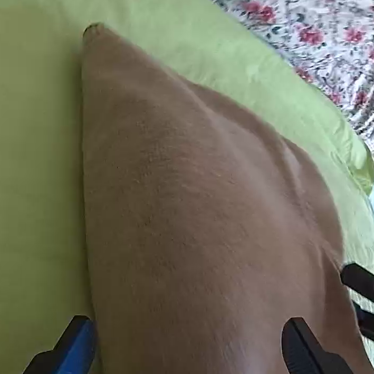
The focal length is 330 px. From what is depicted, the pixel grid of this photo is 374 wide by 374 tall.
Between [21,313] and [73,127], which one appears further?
[73,127]

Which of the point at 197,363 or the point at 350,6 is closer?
the point at 197,363

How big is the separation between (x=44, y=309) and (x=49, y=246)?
0.035m

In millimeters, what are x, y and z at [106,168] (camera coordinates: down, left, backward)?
(-11, 44, -175)

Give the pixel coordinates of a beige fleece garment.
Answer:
(195, 261)

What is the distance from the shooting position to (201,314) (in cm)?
12.1

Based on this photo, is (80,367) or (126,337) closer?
(80,367)

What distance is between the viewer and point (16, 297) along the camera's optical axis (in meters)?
0.139

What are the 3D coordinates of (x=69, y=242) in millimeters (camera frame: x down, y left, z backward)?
(31, 67, -177)

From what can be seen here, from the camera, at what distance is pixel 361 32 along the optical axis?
1.697ft

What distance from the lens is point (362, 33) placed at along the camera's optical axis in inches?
20.54

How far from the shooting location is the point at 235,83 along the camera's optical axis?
44.3cm

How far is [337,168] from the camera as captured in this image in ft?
2.119

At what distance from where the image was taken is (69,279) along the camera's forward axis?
164mm

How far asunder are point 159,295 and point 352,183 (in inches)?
27.21

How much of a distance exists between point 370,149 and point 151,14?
75.8cm

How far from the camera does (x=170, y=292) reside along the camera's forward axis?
0.418ft
